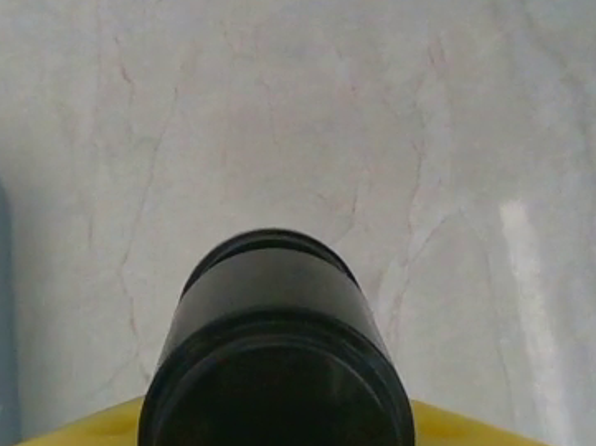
- Need the farther of the surface at (118, 25) and the surface at (195, 400) from the camera.
- The surface at (118, 25).
- Need the farther of the surface at (463, 339) and the surface at (322, 337) from the camera.
- The surface at (463, 339).
- Need the farther of the surface at (190, 327) and the surface at (507, 313) from the camera.
- The surface at (507, 313).
- Need depth of the surface at (373, 235) from the camera.
- About 281 millimetres.
- How far off is the surface at (118, 25) from the surface at (507, 313)?
- About 222 millimetres.
- Based on this photo, what's the distance between the surface at (195, 400) and the surface at (322, 337)?
- About 15 millimetres.
